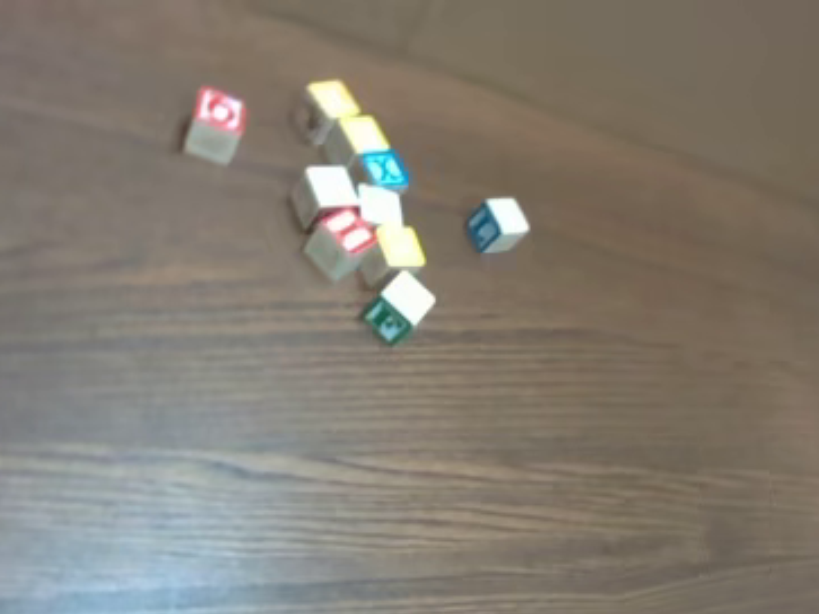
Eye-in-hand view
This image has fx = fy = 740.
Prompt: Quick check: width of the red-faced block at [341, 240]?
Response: Close to 3.5 centimetres.

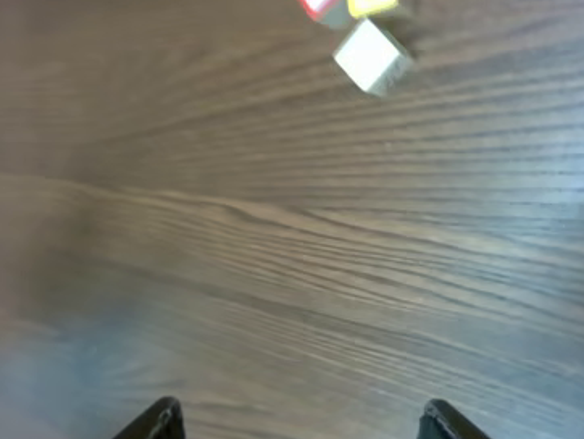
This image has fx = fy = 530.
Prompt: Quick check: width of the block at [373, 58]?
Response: Close to 3.9 centimetres.

